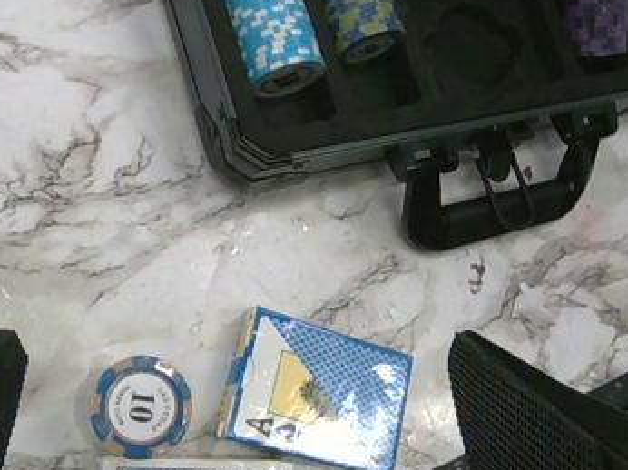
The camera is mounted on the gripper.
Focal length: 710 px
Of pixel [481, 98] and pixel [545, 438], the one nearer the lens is pixel [545, 438].
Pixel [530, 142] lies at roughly 47.1 cm from the camera.
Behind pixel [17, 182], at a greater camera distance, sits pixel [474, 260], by 9.4 cm.
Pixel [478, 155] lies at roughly 44.1 cm from the camera.
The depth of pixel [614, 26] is 42.7 cm.
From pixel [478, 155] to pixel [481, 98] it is 5.2 cm.
